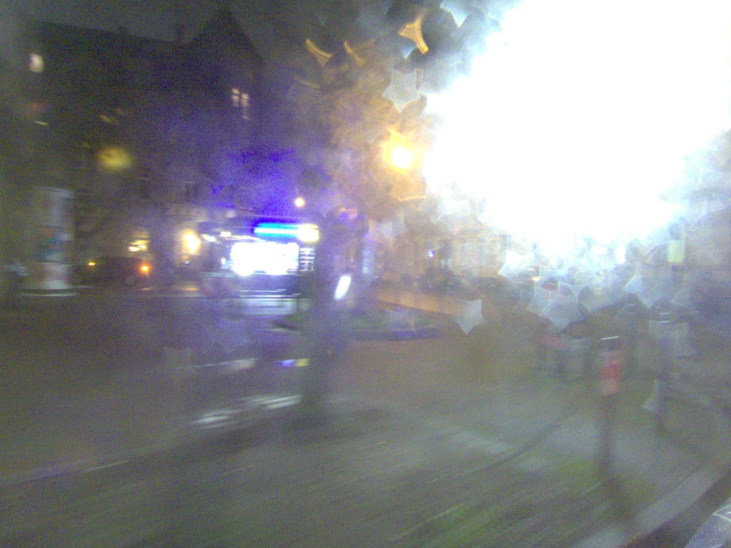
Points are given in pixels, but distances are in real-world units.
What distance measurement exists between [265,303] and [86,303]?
5241 millimetres

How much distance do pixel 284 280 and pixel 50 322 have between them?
10205 millimetres

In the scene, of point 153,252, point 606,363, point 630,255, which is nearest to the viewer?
point 606,363

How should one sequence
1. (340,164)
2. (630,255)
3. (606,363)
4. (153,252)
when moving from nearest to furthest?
(340,164) → (606,363) → (630,255) → (153,252)

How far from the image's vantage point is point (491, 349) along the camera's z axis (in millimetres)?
8707

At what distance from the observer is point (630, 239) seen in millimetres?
25453

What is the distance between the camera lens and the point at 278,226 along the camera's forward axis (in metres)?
17.7

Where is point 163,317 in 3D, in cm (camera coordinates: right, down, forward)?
(-480, 99, 1126)

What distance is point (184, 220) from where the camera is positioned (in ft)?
113

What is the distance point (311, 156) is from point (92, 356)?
4.72m

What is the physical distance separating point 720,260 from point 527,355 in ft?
56.8

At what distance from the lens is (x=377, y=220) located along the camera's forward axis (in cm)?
5551

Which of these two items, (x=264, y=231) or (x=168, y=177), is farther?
(x=168, y=177)

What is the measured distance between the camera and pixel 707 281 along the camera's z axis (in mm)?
21141

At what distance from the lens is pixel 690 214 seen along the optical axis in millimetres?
21972

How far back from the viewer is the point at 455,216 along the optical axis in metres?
39.9

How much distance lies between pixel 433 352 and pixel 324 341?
188 cm

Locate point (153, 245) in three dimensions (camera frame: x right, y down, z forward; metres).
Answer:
(-15.11, -1.95, 33.95)

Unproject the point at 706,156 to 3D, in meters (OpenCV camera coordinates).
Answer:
(14.35, -4.77, 21.34)

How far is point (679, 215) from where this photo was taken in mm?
22527

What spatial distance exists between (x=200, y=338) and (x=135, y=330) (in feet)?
5.27

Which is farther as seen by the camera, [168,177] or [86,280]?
[168,177]
